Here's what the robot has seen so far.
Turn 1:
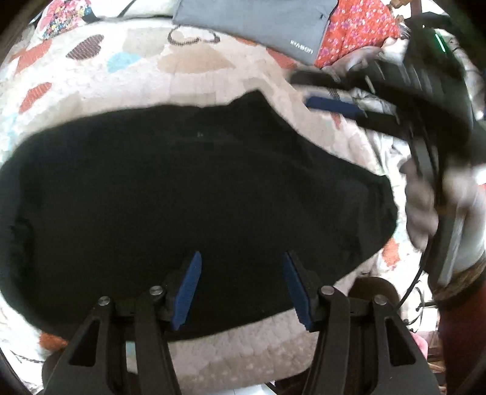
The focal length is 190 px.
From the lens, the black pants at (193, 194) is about 0.142 meters away.
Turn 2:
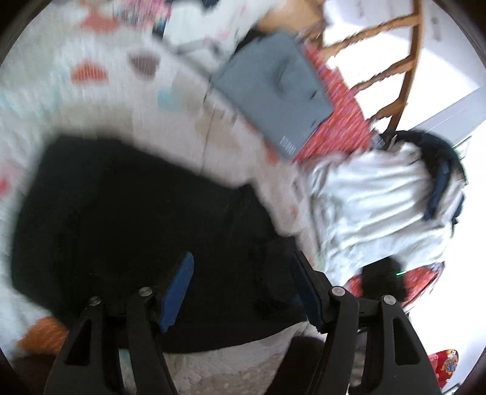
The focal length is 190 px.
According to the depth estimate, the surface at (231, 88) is 0.398 meters from the camera.
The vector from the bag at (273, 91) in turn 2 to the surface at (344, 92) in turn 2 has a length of 0.294 meters.
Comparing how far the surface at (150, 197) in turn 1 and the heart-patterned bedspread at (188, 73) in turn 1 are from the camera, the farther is the heart-patterned bedspread at (188, 73) in turn 1.
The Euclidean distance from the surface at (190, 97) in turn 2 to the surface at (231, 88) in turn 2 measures 0.143 meters.
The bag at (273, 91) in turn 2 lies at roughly 0.443 meters from the camera.
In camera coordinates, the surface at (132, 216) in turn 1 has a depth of 0.116 meters.
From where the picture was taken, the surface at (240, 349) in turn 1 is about 0.135 meters away.
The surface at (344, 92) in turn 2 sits 0.501 meters from the camera.
